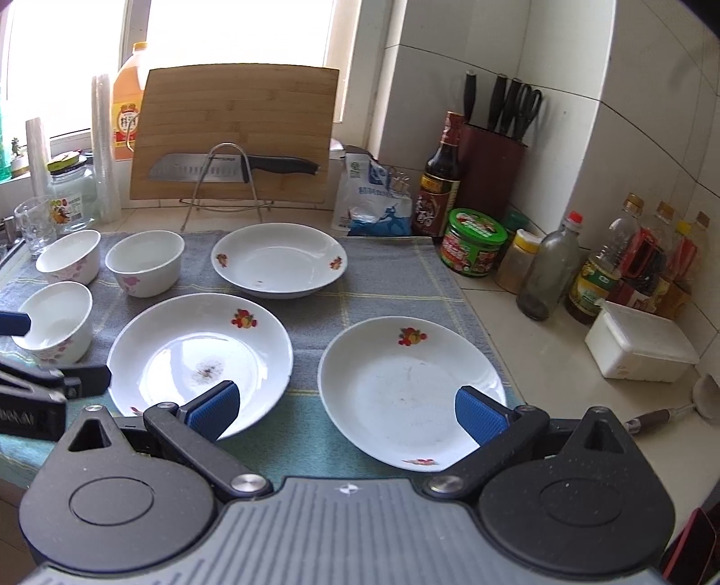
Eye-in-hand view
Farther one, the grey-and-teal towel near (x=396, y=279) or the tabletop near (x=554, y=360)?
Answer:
The grey-and-teal towel
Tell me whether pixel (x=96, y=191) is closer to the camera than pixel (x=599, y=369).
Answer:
No
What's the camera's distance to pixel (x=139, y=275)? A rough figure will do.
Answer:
About 33 centimeters
